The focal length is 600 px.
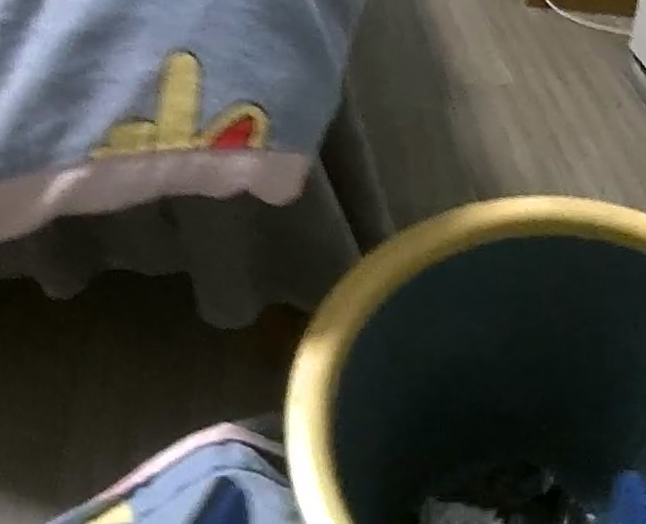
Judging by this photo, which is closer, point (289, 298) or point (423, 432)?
point (423, 432)

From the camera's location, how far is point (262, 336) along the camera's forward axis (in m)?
0.598

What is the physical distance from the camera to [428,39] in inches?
41.50

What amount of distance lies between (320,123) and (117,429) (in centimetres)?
41.5

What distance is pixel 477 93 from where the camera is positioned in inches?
35.55

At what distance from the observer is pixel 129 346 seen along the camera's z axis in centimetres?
60.5

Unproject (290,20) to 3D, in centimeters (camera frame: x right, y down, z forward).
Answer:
(-1.5, -9.3, 22.0)

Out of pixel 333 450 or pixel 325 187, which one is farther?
pixel 325 187

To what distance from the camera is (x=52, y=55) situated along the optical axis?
241 millimetres

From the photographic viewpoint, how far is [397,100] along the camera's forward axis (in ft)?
2.949

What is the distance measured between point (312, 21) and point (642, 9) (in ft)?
2.915

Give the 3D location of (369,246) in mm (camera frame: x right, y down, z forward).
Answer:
(35, -12, 458)

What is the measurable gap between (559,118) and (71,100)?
776mm

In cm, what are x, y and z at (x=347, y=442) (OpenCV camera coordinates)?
(1.0, 8.2, 26.5)

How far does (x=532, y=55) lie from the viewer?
3.274ft

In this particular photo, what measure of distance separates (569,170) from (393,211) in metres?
0.255

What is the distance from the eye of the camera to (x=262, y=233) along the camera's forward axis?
1.363ft

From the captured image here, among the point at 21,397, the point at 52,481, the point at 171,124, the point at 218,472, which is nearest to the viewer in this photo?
the point at 171,124

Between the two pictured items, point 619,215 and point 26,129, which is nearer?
point 26,129

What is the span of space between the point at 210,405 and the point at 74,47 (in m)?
0.387

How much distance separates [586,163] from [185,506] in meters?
0.717

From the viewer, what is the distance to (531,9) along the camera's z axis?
1.162 m

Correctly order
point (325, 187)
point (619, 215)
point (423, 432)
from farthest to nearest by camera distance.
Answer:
point (325, 187), point (423, 432), point (619, 215)
